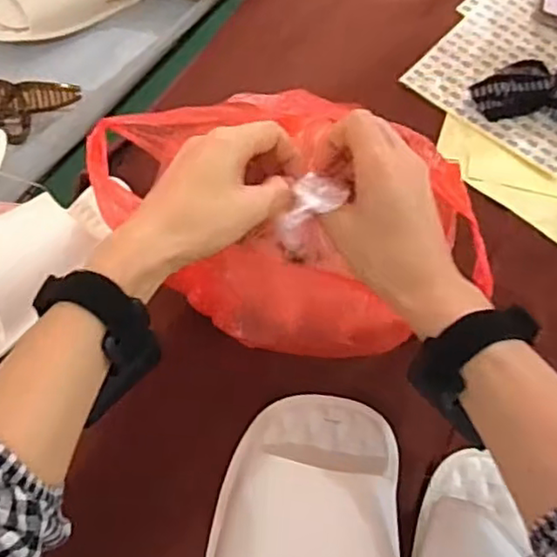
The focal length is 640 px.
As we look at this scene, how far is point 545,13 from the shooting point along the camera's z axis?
2.267 feet

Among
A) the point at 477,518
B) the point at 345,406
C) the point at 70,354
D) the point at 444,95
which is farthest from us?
the point at 444,95

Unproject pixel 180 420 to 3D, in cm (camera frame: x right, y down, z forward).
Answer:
(-7.5, 10.9, 47.7)

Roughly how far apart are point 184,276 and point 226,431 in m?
0.12

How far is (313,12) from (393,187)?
353 millimetres

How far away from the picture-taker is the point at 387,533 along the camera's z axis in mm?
381

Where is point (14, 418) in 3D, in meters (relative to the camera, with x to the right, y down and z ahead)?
(-0.122, 0.065, 0.285)

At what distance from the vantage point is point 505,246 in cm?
55.9

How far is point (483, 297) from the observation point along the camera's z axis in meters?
0.38

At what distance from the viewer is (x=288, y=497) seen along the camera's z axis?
387 mm

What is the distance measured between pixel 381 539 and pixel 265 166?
0.25 meters

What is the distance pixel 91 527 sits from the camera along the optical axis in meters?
0.43

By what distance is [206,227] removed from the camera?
0.36 meters

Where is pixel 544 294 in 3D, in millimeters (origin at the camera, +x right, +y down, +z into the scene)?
(216, 15, 540)

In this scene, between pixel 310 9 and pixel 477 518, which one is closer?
pixel 477 518

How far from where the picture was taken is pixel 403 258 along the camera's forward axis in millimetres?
377

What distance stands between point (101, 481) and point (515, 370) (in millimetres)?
289

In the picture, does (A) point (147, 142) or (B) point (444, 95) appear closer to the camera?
(A) point (147, 142)

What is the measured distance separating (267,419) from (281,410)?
0.01 metres

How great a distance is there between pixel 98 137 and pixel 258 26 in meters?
0.27

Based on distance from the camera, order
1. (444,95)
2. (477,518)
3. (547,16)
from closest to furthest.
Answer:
(477,518) < (444,95) < (547,16)

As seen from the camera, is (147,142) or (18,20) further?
(18,20)

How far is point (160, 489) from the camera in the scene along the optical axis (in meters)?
0.45
